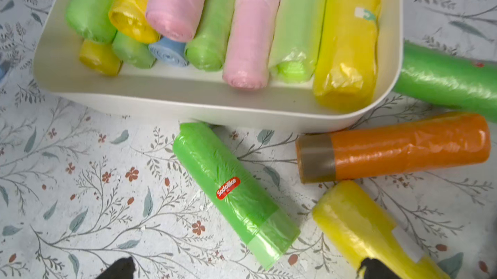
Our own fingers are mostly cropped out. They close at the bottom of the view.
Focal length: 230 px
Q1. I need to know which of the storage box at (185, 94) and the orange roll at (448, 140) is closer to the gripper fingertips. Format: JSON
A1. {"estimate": "orange roll"}

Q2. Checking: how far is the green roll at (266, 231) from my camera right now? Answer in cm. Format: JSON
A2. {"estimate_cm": 19.7}

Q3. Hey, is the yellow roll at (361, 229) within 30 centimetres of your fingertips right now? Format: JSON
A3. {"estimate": true}

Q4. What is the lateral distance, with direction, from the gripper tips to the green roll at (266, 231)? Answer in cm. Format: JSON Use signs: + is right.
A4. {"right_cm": 1.2}

